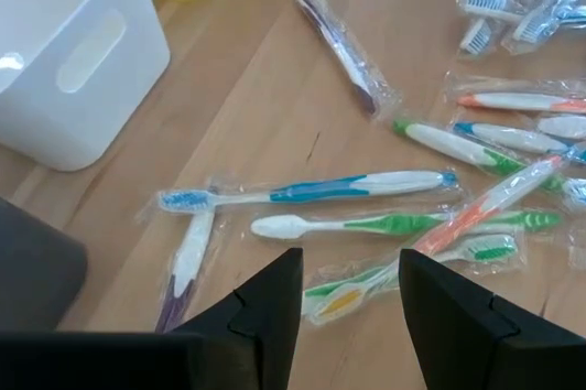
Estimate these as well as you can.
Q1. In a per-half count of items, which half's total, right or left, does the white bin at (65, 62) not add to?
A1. Right

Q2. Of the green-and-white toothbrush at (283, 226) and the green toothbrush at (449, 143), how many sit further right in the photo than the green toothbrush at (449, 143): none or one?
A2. None

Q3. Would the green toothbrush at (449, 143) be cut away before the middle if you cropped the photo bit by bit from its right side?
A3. Yes

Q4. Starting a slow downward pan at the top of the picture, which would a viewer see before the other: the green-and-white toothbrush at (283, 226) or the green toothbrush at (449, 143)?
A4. The green toothbrush

